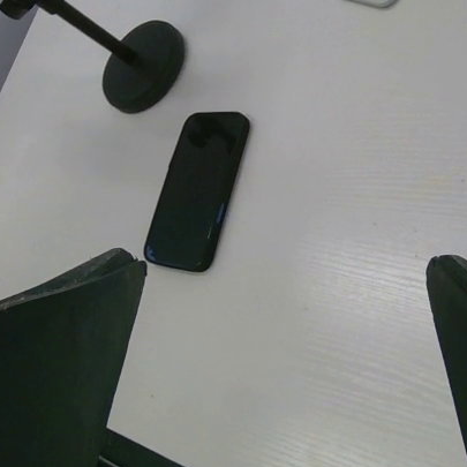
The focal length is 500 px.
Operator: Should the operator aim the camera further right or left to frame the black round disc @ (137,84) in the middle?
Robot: left
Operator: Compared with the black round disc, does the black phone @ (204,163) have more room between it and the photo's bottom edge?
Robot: no
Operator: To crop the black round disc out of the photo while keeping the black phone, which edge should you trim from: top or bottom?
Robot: top
